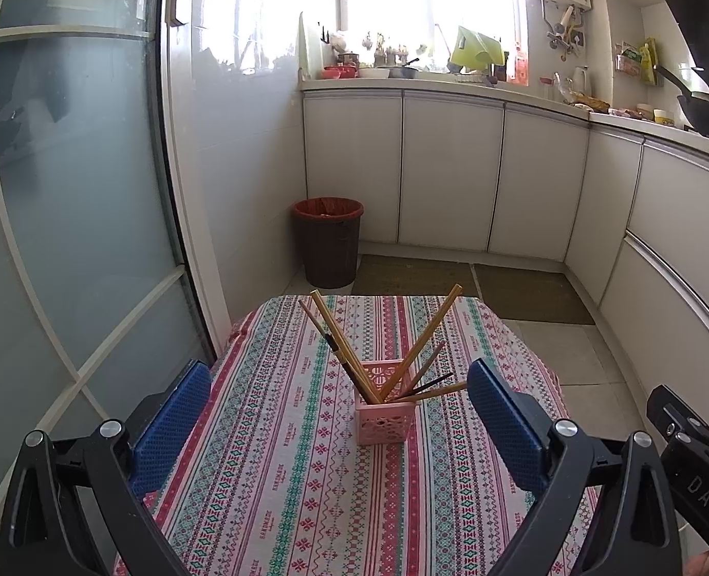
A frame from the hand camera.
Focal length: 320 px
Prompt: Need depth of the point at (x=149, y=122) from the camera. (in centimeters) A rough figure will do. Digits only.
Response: 33

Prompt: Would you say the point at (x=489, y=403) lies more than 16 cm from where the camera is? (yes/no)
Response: no

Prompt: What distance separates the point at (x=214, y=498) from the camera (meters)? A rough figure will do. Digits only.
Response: 0.31

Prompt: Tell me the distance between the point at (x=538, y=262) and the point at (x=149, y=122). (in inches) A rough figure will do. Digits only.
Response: 59

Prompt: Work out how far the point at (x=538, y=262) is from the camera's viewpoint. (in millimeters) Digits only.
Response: 1300

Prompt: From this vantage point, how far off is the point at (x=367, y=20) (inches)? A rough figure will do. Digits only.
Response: 53

